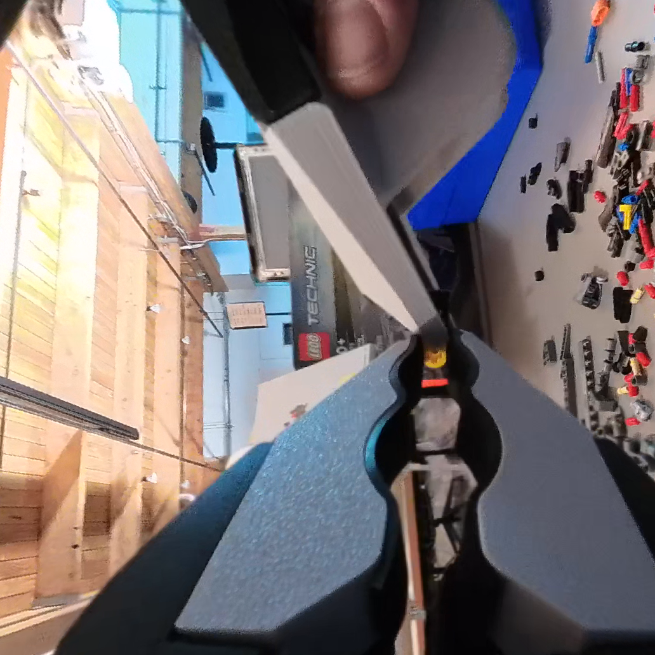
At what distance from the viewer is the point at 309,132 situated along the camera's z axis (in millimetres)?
117

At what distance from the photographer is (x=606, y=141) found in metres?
0.35

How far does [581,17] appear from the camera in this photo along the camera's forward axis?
0.39 m

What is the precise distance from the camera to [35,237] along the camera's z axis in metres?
5.10

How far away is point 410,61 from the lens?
12.0cm

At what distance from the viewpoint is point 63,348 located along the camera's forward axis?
514.7 cm

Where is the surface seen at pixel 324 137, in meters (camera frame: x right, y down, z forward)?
(0.002, -0.039, 0.116)

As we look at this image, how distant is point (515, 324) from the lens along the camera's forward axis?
0.56 m

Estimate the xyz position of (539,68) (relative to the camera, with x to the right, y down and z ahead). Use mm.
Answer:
(200, -234, 470)

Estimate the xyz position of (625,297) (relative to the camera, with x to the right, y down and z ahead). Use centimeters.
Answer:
(20.5, -2.1, 31.8)

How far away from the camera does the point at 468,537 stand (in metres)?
0.07

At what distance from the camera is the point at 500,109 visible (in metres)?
0.15
